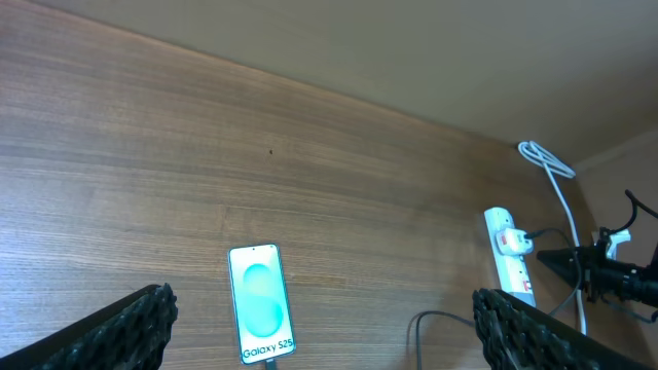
Operator: Say how far the tool tip is from the phone at (263, 323). (in metres) Round it.
Robot: 0.37
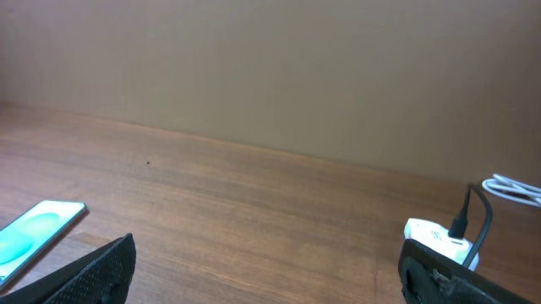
Operator: Say how far the tool tip is from the phone at (29, 235). (in metres) Round it.
Robot: 0.38
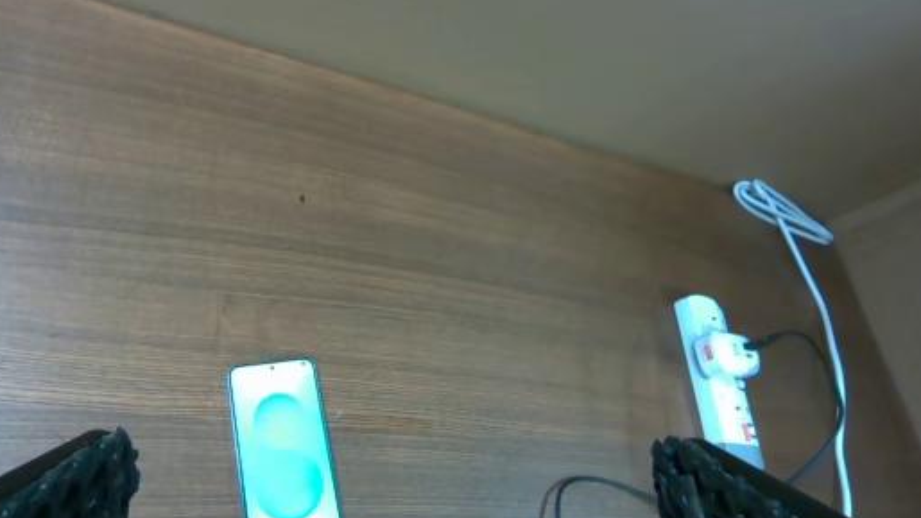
Operator: Say how far the tool tip is from the phone at (289, 492). (in metres) Round it.
Robot: 0.37
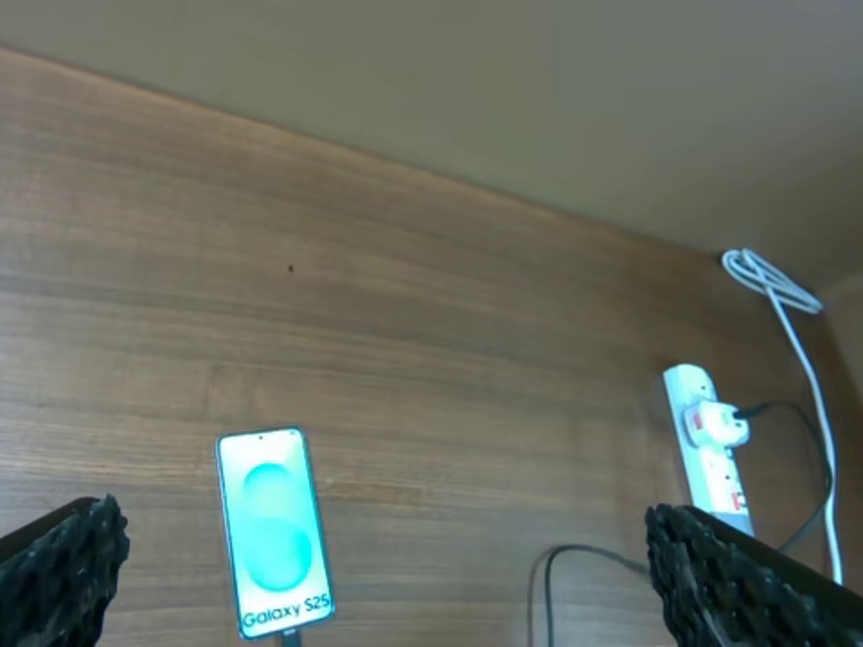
Operator: Say how far the tool tip is from the phone at (279, 567). (in metres) Round it.
Robot: 0.37
